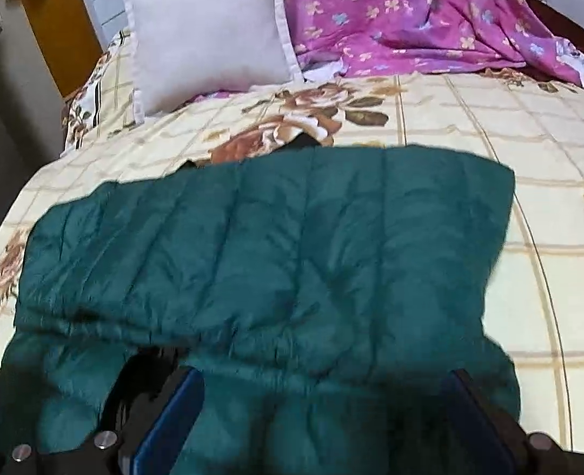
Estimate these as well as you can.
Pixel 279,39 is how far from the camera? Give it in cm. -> 67.4
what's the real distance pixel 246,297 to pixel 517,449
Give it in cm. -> 13.7
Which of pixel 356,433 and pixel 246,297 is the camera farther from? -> pixel 246,297
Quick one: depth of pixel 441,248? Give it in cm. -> 16.0
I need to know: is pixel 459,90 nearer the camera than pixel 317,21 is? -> yes
